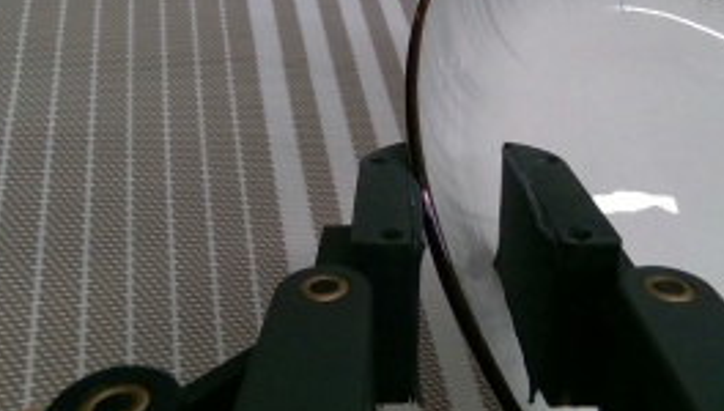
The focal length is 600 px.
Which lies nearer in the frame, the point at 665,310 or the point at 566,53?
the point at 665,310

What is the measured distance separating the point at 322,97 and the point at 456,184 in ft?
0.49

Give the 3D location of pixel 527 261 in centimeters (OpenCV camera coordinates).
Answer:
(2.3, 0.8, 8.1)

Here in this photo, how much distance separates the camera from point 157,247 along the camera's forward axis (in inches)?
7.98

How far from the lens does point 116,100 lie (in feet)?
0.75

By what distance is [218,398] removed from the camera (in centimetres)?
6.7

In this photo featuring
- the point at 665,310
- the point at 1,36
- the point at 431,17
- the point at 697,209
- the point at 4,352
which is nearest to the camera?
the point at 665,310

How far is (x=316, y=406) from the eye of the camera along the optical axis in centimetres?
5.4

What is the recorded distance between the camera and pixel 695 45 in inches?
6.95

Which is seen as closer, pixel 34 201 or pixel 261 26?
pixel 34 201

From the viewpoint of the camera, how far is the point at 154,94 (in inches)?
9.26

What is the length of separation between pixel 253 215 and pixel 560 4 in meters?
0.13

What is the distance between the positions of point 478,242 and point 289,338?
58 mm

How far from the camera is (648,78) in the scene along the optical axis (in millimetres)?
170

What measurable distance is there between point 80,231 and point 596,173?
16.0 cm

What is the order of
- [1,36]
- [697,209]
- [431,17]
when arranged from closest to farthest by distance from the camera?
1. [431,17]
2. [697,209]
3. [1,36]

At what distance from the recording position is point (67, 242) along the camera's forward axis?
197mm

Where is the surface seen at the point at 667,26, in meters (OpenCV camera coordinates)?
(0.096, -0.057, 0.177)

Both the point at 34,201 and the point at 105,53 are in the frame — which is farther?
the point at 105,53

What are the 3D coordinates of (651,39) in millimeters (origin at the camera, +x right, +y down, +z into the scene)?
(90, -51, 175)

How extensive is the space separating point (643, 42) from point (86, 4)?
218 mm

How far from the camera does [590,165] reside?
152mm

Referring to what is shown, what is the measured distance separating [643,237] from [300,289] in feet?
0.35
